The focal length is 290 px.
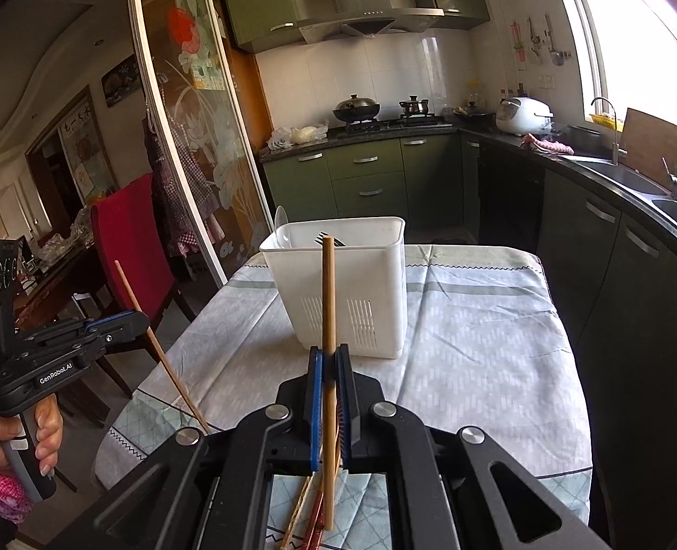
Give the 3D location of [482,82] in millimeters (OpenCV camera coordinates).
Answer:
(1135, -1505, 1638)

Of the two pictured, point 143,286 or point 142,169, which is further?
point 142,169

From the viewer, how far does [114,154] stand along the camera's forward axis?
2.044m

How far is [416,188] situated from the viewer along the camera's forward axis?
1.757 m

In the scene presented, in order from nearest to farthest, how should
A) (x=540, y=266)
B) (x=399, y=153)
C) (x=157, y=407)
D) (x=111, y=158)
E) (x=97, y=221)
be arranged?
1. (x=157, y=407)
2. (x=540, y=266)
3. (x=97, y=221)
4. (x=399, y=153)
5. (x=111, y=158)

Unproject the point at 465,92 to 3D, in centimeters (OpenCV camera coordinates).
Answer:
(103.9, -147.4, 179.1)

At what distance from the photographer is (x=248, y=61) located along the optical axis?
1608 millimetres

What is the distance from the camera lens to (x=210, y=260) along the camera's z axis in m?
1.015

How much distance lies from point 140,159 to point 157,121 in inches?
79.63

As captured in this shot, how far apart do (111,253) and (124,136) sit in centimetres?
215.9

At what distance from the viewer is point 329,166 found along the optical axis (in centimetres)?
169.7

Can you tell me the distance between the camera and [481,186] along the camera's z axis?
141.3 cm

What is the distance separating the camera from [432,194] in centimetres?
177.7

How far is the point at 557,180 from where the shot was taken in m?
0.731

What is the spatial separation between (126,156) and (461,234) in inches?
122.39

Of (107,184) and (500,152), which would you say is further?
(107,184)

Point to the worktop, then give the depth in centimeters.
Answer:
(489,333), 33.0 centimeters

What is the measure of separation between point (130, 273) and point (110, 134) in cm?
228.1

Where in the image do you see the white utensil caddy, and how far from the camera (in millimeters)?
(349,296), 286 millimeters

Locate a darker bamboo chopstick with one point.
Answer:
(328, 302)
